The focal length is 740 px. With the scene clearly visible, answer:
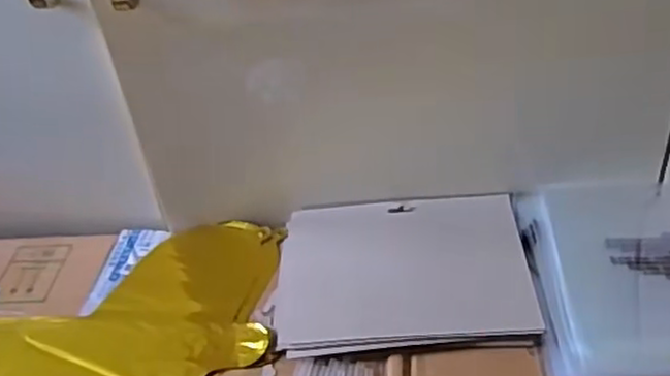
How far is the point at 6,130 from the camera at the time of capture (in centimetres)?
114.4

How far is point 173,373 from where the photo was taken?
55.6 cm

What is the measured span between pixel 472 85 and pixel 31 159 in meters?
0.770

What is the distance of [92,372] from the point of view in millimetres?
553

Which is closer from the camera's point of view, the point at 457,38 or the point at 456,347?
the point at 456,347

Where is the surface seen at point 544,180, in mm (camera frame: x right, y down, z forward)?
(198, -7, 698)

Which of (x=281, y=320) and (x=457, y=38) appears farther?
(x=457, y=38)

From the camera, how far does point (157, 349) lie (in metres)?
0.580

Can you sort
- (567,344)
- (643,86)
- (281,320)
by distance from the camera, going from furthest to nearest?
(643,86)
(281,320)
(567,344)

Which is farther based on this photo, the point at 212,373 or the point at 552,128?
the point at 552,128

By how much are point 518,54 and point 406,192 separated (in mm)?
167

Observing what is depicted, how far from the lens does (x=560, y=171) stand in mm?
695

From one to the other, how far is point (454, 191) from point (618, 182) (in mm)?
150

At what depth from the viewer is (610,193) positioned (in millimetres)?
685

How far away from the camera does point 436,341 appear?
0.565 meters

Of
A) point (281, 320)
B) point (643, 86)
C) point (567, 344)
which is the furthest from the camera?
point (643, 86)

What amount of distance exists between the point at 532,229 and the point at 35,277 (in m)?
0.452

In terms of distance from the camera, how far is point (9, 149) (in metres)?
1.151

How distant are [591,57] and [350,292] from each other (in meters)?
0.313

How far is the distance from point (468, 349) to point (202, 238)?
0.912ft

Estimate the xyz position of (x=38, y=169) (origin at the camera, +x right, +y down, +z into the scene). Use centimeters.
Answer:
(-47.3, -2.8, 118.2)

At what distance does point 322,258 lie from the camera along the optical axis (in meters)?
0.660

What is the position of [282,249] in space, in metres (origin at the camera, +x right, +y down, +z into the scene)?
(-0.048, 0.056, 0.668)
